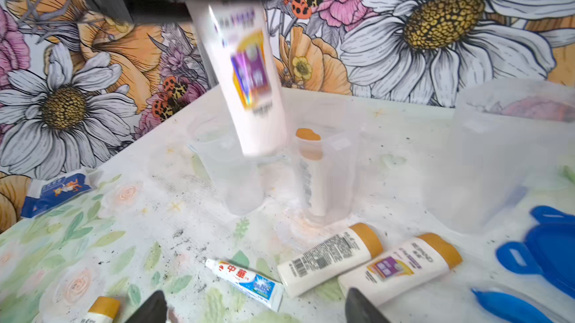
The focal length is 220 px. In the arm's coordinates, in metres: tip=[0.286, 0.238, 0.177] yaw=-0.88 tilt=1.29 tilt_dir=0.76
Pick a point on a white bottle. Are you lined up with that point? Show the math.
White bottle: pixel (245, 77)
Where the gripper would land if lowered vertically: below the picture
Offset right in the picture: about 0.005 m
Offset up in the picture: about 0.096 m
Picture right, in the arm's axes = (cos(yaw), sin(yaw)) = (cos(-0.88), sin(-0.88)) = (0.637, -0.771)
Picture up, in the arm's axes = (-sin(yaw), cos(yaw)) = (0.771, 0.637)
Move = offset right * picture right + offset up * picture up = 0.005 * (0.637, -0.771) + 0.096 * (0.771, 0.637) = (0.077, 0.057) m
Target = tip + move = (0.286, 0.238) + (0.077, 0.057) = (0.363, 0.295) m
Distance to move = sqrt(0.077^2 + 0.057^2) = 0.096 m
Lined up (within 0.02 m)? 0.096 >= 0.02, so no
